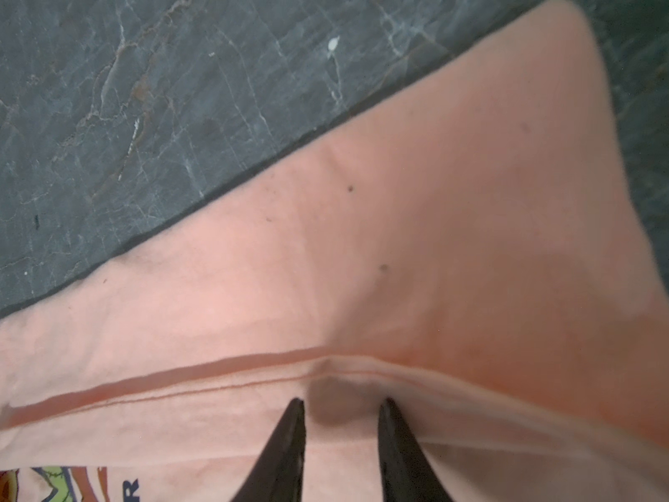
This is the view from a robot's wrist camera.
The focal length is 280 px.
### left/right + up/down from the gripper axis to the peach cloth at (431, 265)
2.9 centimeters to the right and 4.4 centimeters up

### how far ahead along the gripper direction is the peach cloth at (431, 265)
roughly 1.5 centimeters

